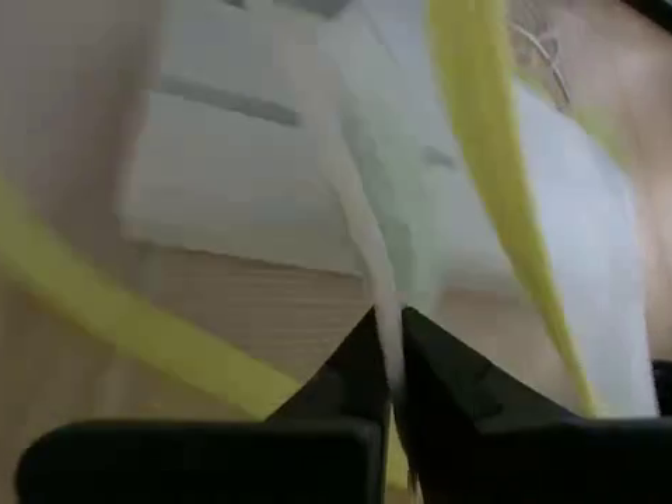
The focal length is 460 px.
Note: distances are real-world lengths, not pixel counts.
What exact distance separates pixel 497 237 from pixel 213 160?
0.142 meters

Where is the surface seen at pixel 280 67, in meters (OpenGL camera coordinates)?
(-0.026, 0.087, -0.217)

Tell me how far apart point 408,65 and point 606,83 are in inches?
7.78

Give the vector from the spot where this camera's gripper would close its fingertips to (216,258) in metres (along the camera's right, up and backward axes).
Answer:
(-0.061, 0.017, -0.063)

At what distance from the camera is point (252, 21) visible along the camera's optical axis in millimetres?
223

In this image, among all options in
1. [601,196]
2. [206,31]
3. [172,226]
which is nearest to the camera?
[172,226]

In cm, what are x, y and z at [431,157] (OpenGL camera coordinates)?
(4.9, 4.8, -23.0)

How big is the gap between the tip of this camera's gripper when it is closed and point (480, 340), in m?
0.106

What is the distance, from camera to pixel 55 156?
16.6cm

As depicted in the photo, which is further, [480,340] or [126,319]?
[480,340]

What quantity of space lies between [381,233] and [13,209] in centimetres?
13.5

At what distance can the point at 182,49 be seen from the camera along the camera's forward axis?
20.2cm

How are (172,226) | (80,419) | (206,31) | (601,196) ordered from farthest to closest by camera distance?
(601,196), (206,31), (172,226), (80,419)

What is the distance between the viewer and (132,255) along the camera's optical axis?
0.529 ft

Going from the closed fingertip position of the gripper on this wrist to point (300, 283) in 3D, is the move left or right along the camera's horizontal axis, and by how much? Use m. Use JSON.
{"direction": "left", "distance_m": 0.031}

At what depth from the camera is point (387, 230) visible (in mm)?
203

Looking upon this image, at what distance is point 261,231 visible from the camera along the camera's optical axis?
0.181m

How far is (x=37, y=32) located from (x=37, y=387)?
0.136 metres

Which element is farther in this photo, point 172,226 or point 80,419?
point 172,226

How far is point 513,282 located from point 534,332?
26 mm

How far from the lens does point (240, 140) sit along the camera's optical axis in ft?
0.632

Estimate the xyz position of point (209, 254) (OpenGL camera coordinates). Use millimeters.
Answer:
(-47, -1, -171)

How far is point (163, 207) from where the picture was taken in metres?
0.171

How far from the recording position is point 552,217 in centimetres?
25.0

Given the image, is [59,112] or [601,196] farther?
[601,196]

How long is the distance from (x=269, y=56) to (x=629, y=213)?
246 millimetres

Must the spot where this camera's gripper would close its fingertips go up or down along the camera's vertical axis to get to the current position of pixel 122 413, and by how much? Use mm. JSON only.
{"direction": "down", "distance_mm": 31}
